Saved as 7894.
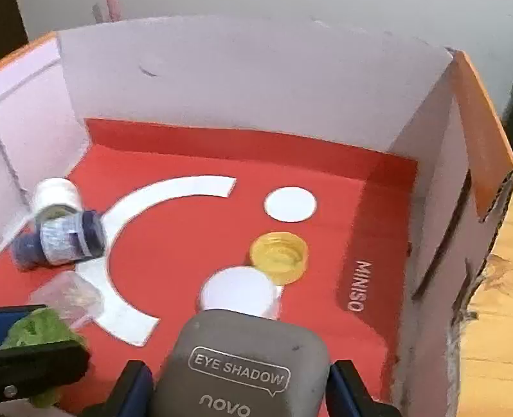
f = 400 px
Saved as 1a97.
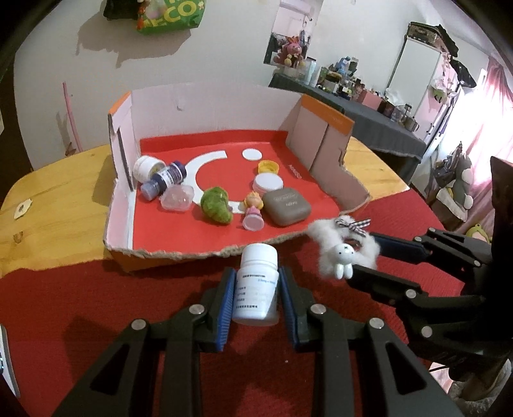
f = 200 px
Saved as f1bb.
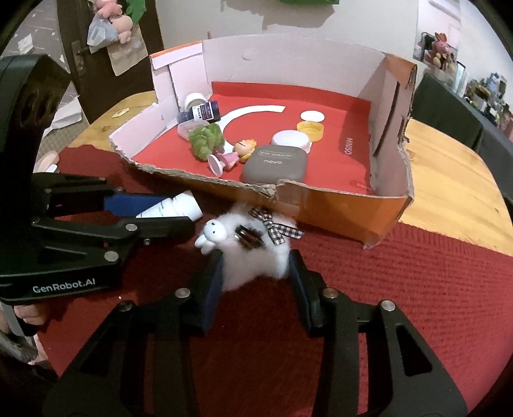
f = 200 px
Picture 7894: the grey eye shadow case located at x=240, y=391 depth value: 0.096 m
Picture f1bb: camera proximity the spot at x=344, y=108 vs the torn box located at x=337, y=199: the torn box located at x=337, y=199
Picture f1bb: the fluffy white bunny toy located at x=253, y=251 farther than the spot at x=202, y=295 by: 0.045 m
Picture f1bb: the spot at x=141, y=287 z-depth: 0.118 m
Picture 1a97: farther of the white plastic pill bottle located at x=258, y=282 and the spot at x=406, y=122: the spot at x=406, y=122
